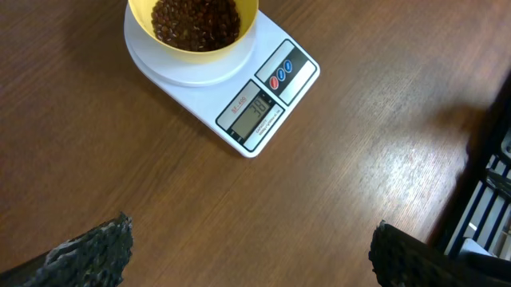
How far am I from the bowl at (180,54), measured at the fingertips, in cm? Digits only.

20.0

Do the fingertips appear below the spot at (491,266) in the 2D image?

no

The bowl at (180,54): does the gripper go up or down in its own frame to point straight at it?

up

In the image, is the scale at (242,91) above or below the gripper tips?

above

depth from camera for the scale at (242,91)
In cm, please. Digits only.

29.9

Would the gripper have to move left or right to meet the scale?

left

